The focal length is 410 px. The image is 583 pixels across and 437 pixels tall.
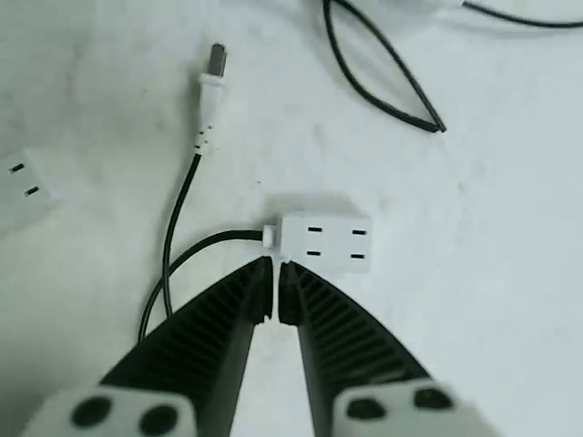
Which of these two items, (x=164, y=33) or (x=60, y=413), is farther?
(x=164, y=33)

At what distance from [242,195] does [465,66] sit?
137mm

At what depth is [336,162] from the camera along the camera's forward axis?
220 millimetres

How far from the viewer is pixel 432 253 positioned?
0.228m

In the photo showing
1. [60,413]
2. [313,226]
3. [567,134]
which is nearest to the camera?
[60,413]

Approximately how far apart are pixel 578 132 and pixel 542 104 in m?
0.027

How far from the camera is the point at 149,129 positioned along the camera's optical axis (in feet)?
0.685

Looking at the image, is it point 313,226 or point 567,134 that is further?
point 567,134

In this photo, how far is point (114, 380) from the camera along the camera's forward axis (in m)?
0.082

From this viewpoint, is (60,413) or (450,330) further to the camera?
(450,330)

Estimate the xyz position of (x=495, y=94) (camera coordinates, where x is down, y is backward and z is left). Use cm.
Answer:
(-6.4, -22.5, -11.3)

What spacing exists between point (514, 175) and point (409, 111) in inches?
2.71

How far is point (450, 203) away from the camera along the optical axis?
0.227m

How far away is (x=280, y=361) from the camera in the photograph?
224 millimetres

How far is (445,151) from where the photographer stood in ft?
0.738

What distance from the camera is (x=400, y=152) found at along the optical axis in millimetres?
223

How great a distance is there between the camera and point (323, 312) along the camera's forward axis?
4.28 inches

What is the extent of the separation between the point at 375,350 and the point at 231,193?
0.138 m

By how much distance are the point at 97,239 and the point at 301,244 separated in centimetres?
10.3

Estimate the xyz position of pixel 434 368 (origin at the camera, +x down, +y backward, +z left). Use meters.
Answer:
(0.087, -0.233, -0.083)

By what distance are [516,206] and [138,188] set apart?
20.4cm

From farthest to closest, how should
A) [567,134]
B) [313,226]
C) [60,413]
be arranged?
[567,134] > [313,226] > [60,413]

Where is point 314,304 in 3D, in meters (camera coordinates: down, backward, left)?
(0.025, -0.113, -0.008)
